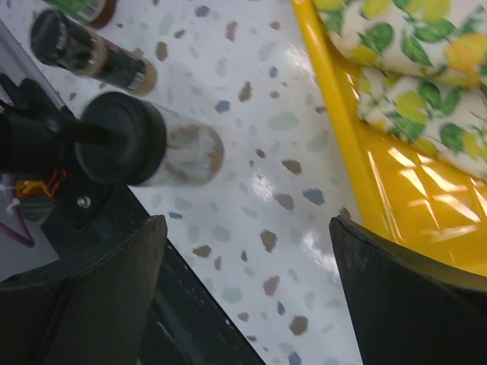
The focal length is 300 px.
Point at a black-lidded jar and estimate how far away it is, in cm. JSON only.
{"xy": [63, 43], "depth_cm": 21.6}
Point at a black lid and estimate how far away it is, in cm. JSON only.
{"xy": [129, 159], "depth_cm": 18.4}
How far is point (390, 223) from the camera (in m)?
0.230
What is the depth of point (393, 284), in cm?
8.5
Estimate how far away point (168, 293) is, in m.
0.300
